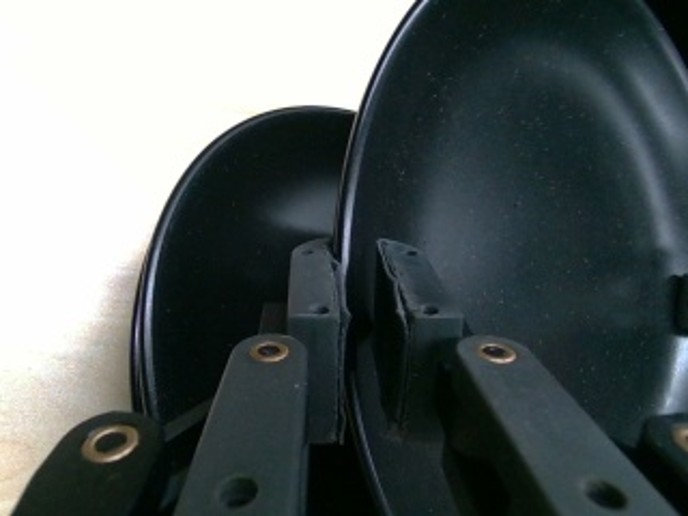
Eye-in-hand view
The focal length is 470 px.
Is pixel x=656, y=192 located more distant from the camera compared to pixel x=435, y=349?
Yes

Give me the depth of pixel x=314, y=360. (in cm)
7.9

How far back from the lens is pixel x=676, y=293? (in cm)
20.9

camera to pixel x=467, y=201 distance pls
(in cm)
15.8

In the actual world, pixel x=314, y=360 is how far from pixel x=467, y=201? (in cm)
9.8

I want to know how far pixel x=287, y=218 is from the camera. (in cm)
17.3

